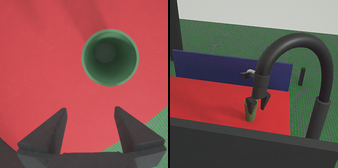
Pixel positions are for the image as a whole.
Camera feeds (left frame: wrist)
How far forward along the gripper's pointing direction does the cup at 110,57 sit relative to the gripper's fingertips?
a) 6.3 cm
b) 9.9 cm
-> b) 9.9 cm
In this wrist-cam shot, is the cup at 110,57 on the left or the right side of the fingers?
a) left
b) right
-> b) right
